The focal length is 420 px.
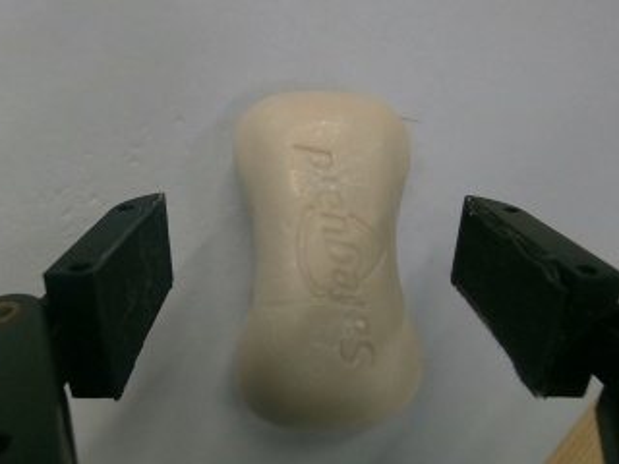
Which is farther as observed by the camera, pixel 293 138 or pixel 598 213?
pixel 598 213

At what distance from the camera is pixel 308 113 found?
11.4 centimetres

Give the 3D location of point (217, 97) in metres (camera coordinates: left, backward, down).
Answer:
(0.031, -0.139, -0.045)

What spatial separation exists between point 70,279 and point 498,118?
0.14 meters

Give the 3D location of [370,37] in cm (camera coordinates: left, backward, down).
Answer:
(-2.1, -14.8, -6.8)

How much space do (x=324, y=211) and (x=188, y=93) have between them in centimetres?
6.6

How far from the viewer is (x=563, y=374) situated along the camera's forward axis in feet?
0.26

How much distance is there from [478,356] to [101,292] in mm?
121

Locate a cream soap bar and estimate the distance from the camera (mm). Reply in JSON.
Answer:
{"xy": [325, 261], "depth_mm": 108}

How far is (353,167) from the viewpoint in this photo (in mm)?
111

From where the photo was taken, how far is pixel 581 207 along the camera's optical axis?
0.501ft

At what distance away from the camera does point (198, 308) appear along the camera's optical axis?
0.431 feet

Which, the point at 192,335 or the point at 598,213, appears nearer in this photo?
the point at 192,335

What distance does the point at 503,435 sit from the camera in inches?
5.54

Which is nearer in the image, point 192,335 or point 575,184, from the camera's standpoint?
point 192,335

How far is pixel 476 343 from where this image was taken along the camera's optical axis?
0.14 meters

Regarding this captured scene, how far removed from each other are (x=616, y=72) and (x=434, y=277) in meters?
0.10

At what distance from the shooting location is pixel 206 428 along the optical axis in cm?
12.9
